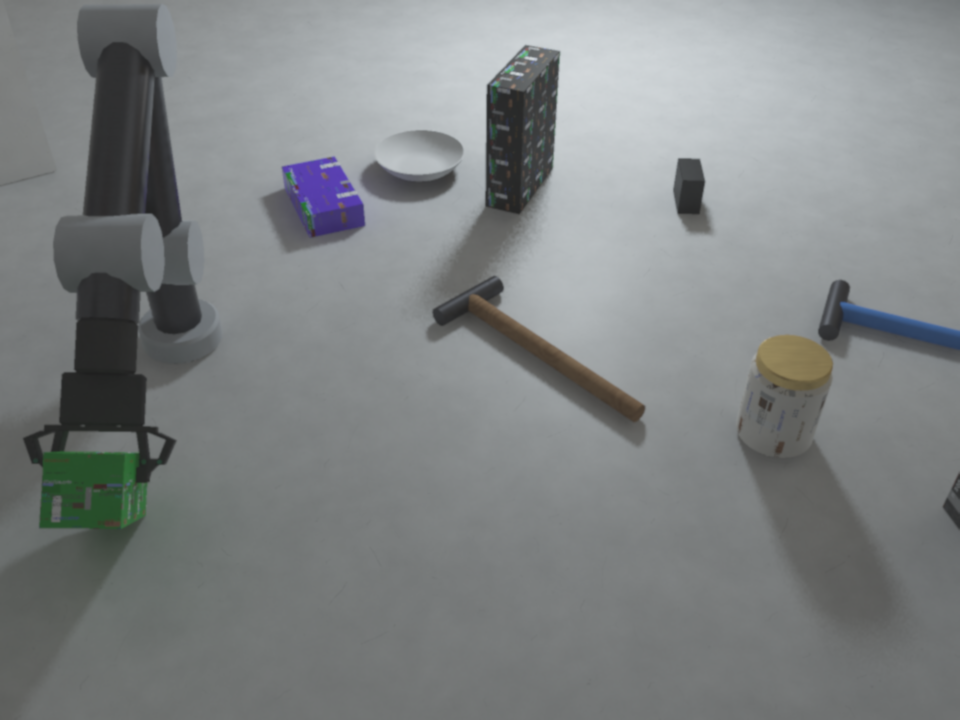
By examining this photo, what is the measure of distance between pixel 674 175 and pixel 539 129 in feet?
0.870

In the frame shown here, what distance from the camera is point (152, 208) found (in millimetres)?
1141

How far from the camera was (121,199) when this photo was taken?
985 mm

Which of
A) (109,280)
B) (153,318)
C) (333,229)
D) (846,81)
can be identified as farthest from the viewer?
(846,81)

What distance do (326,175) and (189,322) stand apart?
0.402 metres

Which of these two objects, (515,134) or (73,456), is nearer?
(73,456)

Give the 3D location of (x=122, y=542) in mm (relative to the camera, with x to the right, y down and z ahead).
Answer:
(-382, 195, 1033)

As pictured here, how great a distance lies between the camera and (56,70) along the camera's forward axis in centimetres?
191.2

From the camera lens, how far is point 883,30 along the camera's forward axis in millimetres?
2085

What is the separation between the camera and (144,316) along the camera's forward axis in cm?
126.9

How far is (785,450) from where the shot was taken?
1115 millimetres

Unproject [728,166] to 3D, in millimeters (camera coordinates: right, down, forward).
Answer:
(422, -329, 1642)

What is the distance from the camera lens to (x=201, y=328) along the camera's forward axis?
1251 mm

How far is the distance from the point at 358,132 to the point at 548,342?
68.3 centimetres

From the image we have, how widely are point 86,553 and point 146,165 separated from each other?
0.416m

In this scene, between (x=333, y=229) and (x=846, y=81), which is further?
(x=846, y=81)

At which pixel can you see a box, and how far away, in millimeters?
(521, 127), 1426 millimeters

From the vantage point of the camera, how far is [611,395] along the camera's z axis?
117.8 cm

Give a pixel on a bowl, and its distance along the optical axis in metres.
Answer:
(419, 154), 1.657 metres
